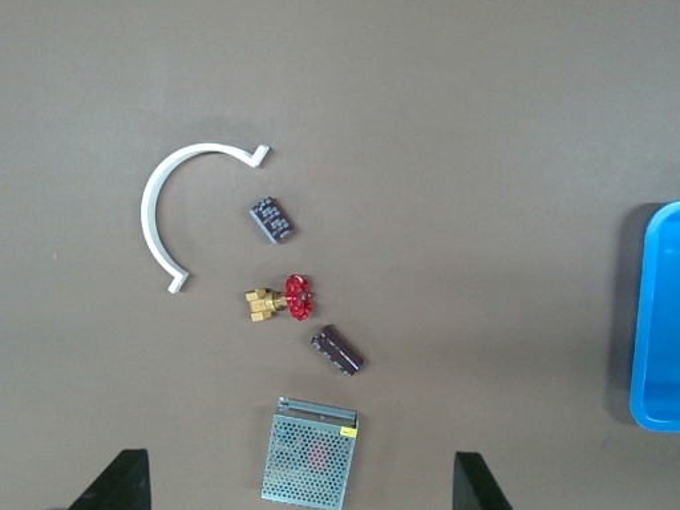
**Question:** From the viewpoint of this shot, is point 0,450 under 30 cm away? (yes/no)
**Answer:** No

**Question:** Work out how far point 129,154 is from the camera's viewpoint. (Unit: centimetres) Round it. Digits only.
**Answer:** 60

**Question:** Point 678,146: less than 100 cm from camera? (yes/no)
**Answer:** Yes

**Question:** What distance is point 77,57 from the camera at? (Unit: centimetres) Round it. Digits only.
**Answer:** 59

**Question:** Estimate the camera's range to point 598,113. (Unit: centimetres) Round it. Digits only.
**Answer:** 58

